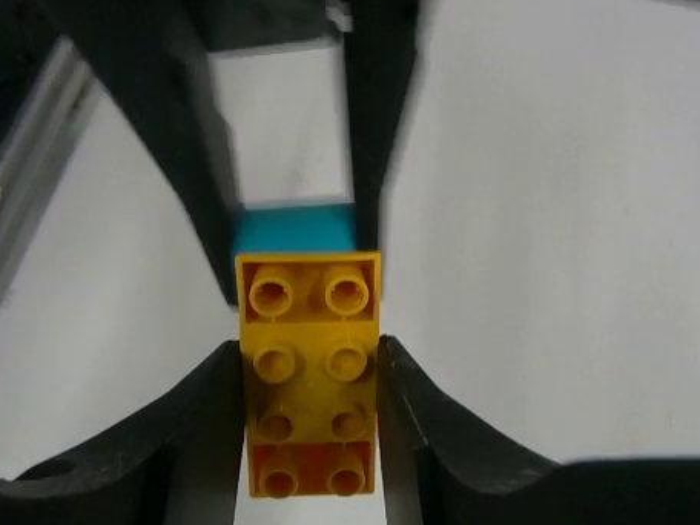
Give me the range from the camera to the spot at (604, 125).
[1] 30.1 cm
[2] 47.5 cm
[2]
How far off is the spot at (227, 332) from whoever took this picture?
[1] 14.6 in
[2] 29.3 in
[1]
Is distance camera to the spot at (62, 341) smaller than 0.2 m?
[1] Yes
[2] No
[2]
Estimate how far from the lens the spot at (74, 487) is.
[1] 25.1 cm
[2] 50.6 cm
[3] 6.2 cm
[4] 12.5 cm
[3]
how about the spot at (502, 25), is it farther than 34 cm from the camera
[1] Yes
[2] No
[1]
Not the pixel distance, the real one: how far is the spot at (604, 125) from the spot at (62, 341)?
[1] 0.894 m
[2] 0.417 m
[2]
